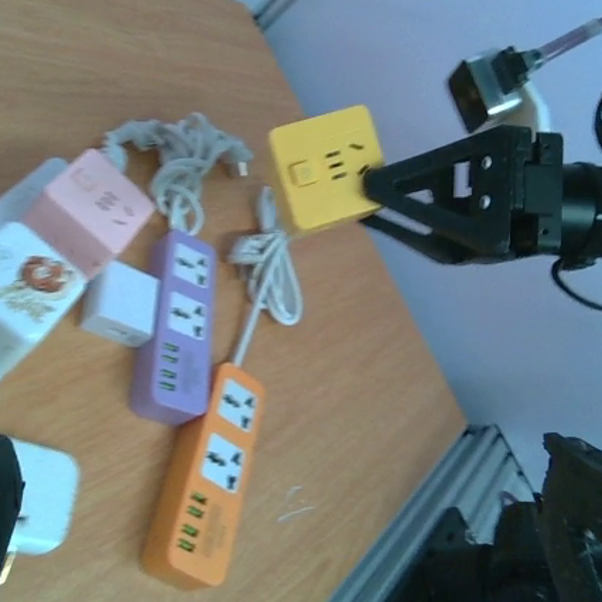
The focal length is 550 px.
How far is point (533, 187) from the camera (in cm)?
28.6
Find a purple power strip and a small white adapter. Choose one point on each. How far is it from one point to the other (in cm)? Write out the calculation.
Purple power strip: pixel (170, 387), depth ≈ 39.8 cm
Small white adapter: pixel (120, 301), depth ≈ 40.3 cm
Gap across the image ≈ 7.2 cm
Depth gap = 40.3 − 39.8 = 0.5 cm
Distance = √(gap across the image² + depth gap²) = √(7.2² + 0.5²) = 7.2 cm
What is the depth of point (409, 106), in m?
0.779
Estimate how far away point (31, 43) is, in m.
0.496
